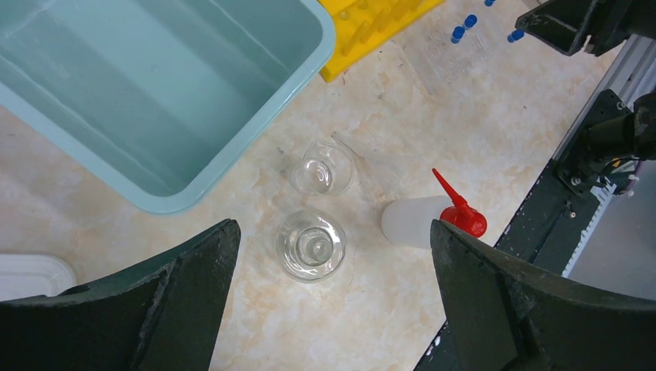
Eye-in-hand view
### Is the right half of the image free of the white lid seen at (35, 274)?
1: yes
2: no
1

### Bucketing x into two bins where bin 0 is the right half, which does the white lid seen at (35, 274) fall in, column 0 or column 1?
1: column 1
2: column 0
1

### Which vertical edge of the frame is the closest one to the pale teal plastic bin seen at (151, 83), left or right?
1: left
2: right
1

